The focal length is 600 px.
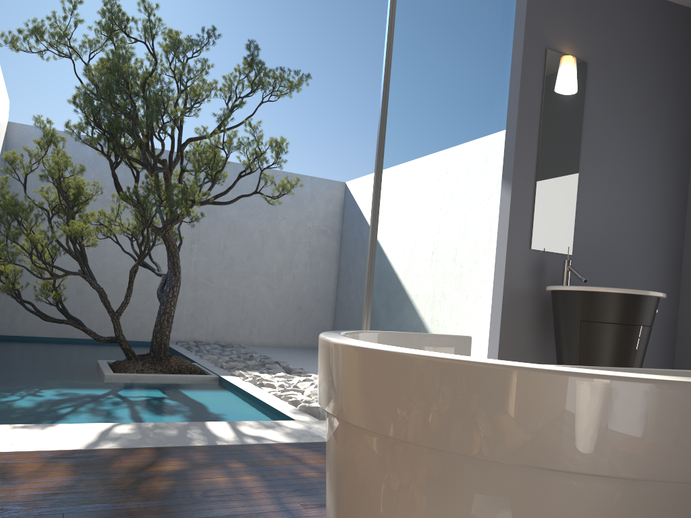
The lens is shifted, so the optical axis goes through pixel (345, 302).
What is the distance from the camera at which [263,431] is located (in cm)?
345

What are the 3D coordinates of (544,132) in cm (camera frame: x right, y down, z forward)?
(126, -108, 378)

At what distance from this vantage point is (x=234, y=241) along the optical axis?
902 centimetres

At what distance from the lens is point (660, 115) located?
4267mm

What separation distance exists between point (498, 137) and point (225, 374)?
3.36 meters

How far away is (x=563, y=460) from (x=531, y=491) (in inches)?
2.7

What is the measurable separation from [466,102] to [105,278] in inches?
243

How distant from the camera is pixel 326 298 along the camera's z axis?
31.9 feet

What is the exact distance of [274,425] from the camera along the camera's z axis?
3628 mm

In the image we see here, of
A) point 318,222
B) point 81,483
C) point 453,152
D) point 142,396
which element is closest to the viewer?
point 81,483

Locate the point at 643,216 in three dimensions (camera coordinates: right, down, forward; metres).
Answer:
(2.11, -0.60, 4.22)

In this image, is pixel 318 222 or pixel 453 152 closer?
pixel 453 152

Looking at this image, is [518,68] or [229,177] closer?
[518,68]

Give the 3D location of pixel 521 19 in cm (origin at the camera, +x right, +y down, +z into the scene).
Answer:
(110, -177, 372)

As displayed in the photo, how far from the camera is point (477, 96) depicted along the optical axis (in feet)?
12.1

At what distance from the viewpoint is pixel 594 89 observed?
3971mm

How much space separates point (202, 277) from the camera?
8.83 metres

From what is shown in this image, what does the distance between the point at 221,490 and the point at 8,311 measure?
6.68m

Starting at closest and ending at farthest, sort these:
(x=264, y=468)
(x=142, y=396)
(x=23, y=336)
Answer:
(x=264, y=468) → (x=142, y=396) → (x=23, y=336)

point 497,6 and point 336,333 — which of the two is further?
point 497,6

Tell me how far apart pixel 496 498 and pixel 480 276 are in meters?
3.02

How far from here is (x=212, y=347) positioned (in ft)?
26.9

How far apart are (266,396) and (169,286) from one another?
1774mm
